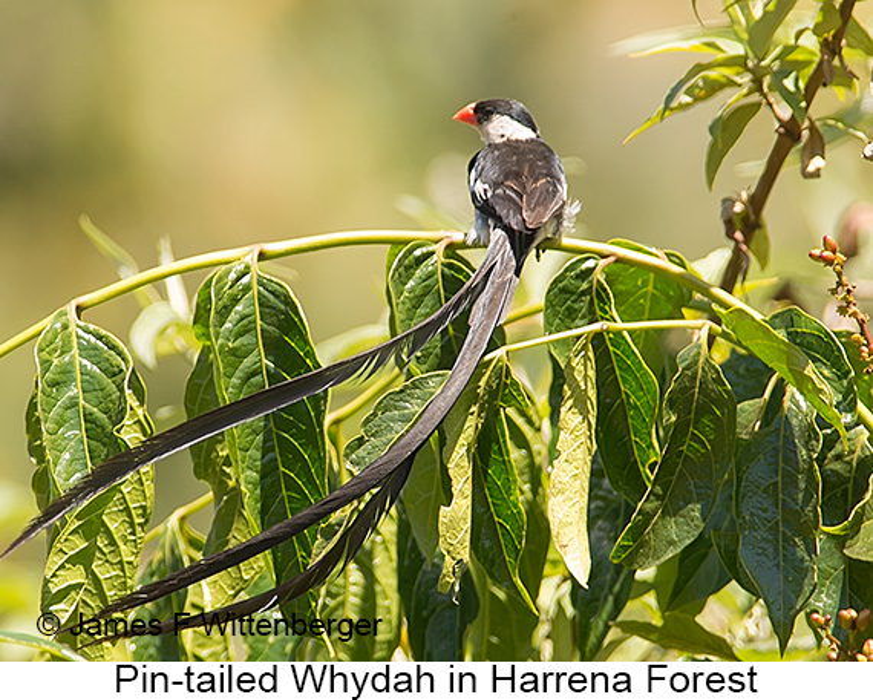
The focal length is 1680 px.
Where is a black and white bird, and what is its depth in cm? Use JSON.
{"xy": [515, 179], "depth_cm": 67.8}
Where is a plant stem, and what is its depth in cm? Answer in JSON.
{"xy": [610, 328], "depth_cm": 55.7}
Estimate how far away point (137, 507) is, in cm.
54.9
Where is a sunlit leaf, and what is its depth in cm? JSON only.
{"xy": [274, 438], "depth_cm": 54.6}
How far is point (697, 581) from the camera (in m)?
0.601
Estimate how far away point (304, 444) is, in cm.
54.7
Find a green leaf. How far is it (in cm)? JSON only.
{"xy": [77, 444], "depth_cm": 54.6}
